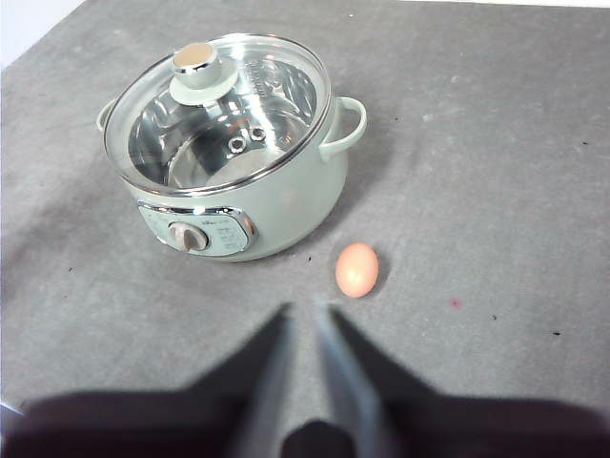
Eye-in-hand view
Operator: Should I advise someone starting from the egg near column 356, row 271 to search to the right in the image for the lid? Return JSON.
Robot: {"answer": "no"}
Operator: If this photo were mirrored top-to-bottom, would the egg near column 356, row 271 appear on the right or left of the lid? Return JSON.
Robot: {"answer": "right"}
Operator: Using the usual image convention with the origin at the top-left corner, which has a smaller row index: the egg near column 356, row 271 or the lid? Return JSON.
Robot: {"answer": "the lid"}
